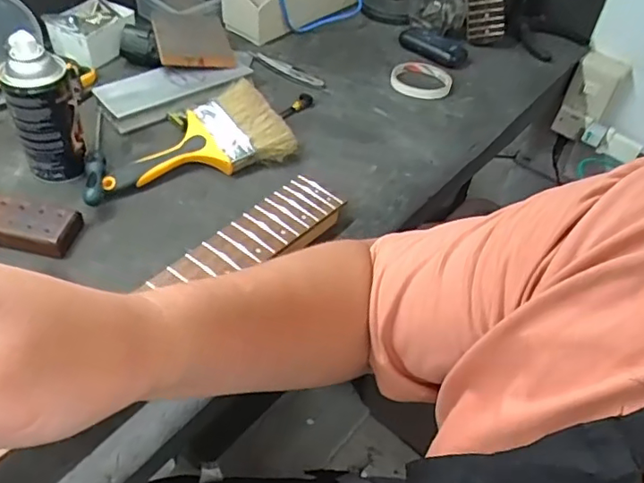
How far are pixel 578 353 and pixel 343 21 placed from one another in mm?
786

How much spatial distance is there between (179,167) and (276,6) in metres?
0.358

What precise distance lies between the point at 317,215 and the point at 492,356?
31.1 centimetres

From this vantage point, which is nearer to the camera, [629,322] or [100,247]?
[629,322]

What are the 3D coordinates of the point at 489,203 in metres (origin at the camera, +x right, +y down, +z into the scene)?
(0.361, -0.082, 1.227)

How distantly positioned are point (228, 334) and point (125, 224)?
358mm

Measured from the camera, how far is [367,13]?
95.2 cm

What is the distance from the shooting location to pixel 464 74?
0.843 m

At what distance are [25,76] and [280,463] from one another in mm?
892

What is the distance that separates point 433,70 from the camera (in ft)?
2.782

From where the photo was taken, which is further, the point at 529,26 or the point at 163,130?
the point at 529,26

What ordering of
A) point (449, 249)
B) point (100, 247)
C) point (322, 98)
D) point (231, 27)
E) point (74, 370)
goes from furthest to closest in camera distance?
point (231, 27)
point (322, 98)
point (100, 247)
point (449, 249)
point (74, 370)

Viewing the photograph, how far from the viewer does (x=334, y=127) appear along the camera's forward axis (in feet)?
2.425

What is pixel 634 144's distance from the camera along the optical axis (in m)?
0.934

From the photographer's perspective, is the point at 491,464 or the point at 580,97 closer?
the point at 491,464

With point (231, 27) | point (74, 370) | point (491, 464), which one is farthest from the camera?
point (231, 27)

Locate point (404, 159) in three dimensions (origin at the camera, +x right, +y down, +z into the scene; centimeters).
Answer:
(10.3, -10.2, 71.1)

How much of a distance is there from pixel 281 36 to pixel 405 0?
0.725 ft

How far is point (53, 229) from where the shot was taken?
0.561 meters

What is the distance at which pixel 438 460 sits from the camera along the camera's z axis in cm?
31.9

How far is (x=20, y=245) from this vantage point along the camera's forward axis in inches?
21.96

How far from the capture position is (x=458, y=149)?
2.412 feet

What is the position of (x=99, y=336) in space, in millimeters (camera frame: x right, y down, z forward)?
(-82, 35, 209)
